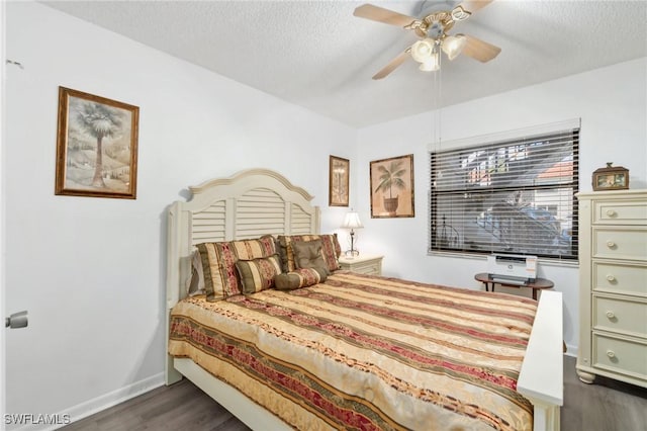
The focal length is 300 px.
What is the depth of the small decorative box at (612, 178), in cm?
228.5
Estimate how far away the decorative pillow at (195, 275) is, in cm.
236.9
